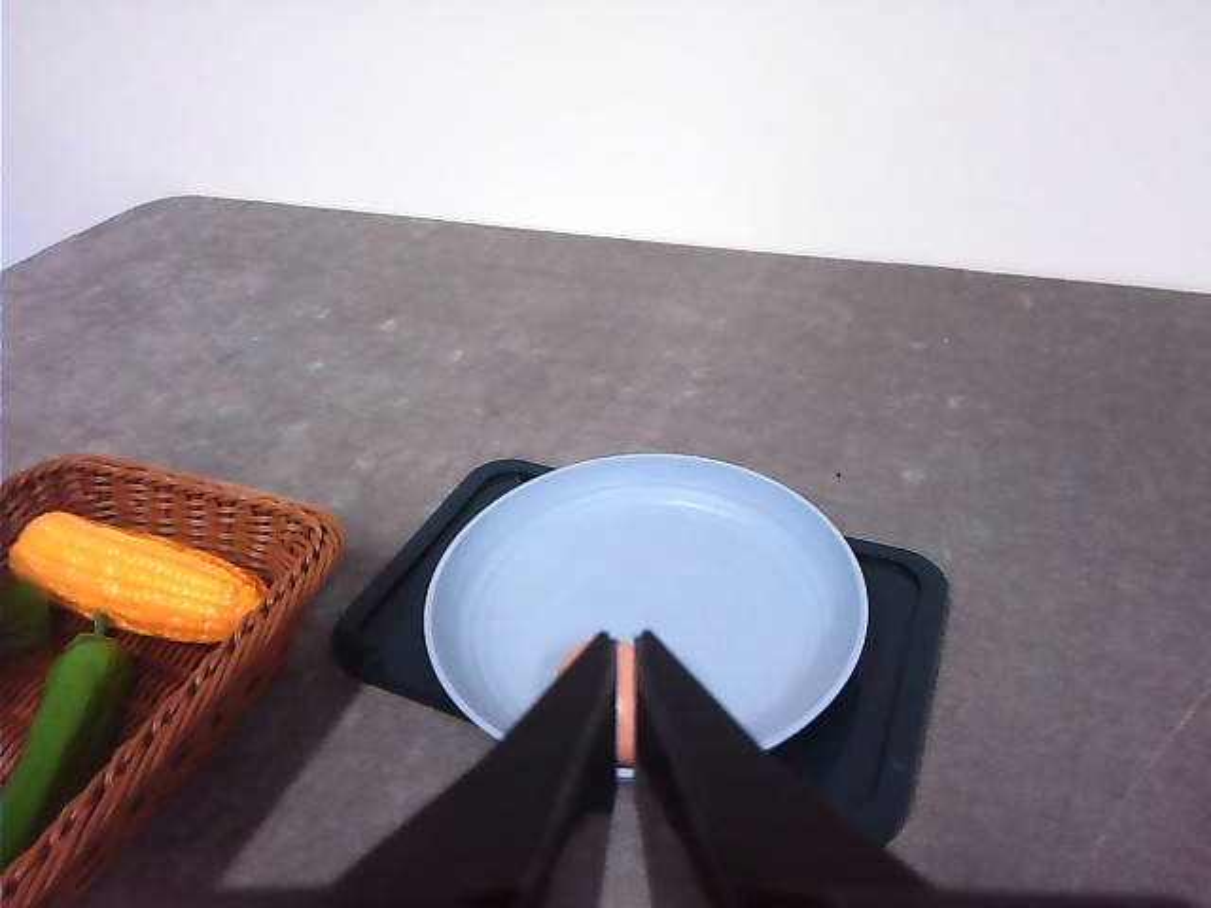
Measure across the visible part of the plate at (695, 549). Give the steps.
Physical size ≈ 19.9 cm
Edges: (429, 589), (868, 607)
Apparent size = √((868 - 429)² + (607 - 589)²) = 439 px
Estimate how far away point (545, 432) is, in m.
0.55
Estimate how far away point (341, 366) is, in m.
0.63
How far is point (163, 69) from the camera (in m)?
0.87
